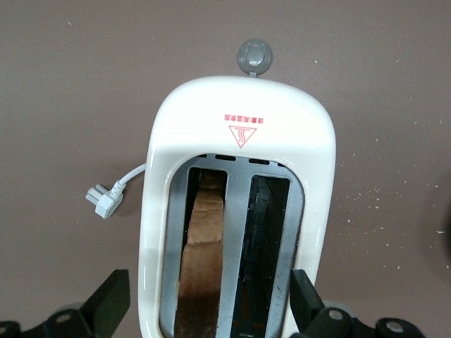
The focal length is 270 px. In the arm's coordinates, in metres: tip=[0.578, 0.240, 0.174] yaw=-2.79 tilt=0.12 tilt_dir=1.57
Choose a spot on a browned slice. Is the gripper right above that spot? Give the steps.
Browned slice: at (201, 261)
Going straight down, the gripper lands at: (210, 275)
Gap right in the image ≈ -0.001 m
Gap up in the image ≈ 0.026 m
Image right, in the arm's axes = (cos(yaw), sin(yaw)) = (cos(-2.79), sin(-2.79)) = (-0.939, -0.344)
Image up, in the arm's axes = (-sin(yaw), cos(yaw)) = (0.344, -0.939)
Move = gap right × image right + gap up × image up = -0.001 × (-0.939, -0.344) + 0.026 × (0.344, -0.939) = (0.010, -0.024) m
New position = tip + move = (0.578, 0.240) + (0.010, -0.024) = (0.588, 0.216) m
Length of the move = √(0.010² + (-0.024)²) = 0.026 m
Lined up (within 0.02 m)? 0.026 ≥ 0.02, so no
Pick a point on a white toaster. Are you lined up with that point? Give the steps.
White toaster: at (239, 148)
Going straight down, the gripper lands at: (210, 275)
Gap right in the image ≈ 0.018 m
Gap up in the image ≈ 0.073 m
Image right, in the arm's axes = (cos(yaw), sin(yaw)) = (cos(-2.79), sin(-2.79)) = (-0.939, -0.344)
Image up, in the arm's axes = (-sin(yaw), cos(yaw)) = (0.344, -0.939)
Move = gap right × image right + gap up × image up = 0.018 × (-0.939, -0.344) + 0.073 × (0.344, -0.939) = (0.008, -0.075) m
New position = tip + move = (0.578, 0.240) + (0.008, -0.075) = (0.586, 0.165) m
Length of the move = √(0.008² + (-0.075)²) = 0.075 m
Lined up (within 0.02 m)? 0.075 ≥ 0.02, so no
